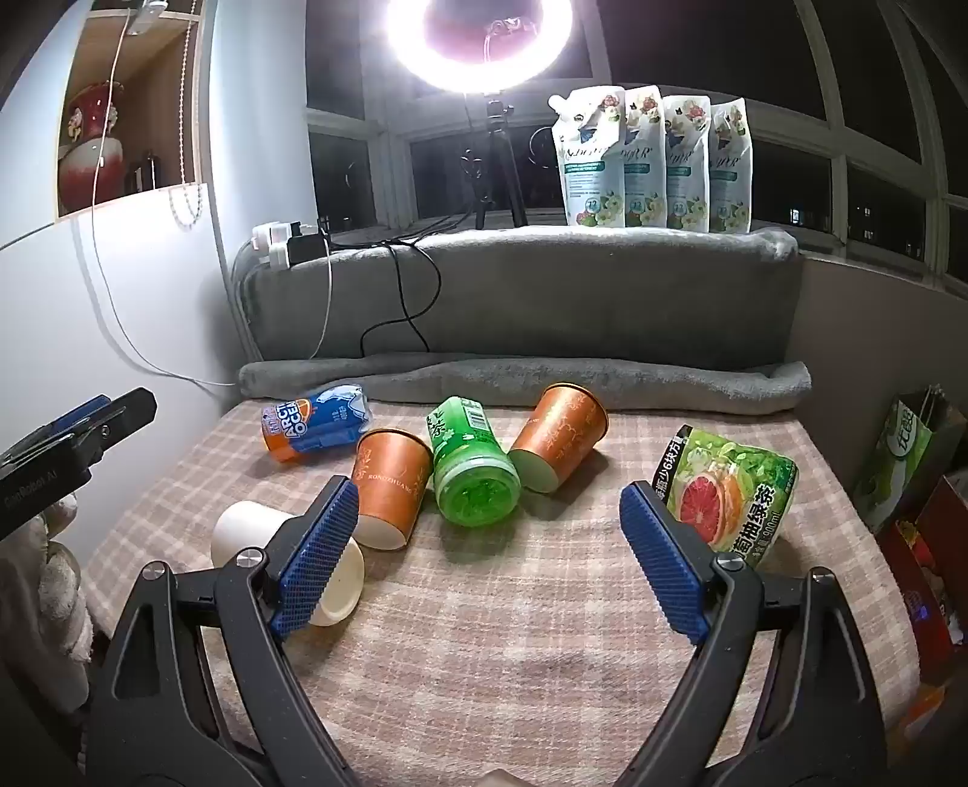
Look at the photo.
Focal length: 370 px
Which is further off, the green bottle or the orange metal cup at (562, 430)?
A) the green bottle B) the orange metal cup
B)
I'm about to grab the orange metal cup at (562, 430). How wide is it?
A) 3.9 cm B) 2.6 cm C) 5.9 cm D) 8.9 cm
C)
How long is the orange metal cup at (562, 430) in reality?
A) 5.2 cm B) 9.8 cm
B)
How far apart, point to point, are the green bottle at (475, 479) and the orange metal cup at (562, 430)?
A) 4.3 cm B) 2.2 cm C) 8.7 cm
C)
